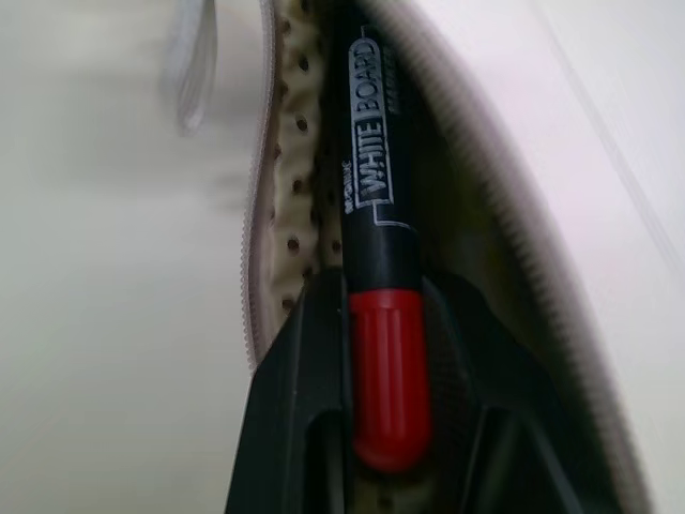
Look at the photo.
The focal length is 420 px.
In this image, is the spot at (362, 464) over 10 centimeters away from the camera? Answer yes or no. No.
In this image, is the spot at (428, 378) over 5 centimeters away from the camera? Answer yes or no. Yes.
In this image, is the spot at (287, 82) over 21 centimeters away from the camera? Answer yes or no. No.
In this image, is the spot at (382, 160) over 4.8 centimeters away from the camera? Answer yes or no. Yes.
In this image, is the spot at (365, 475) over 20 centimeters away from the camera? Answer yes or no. No.
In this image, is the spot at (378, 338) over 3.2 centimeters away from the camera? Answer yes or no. Yes.
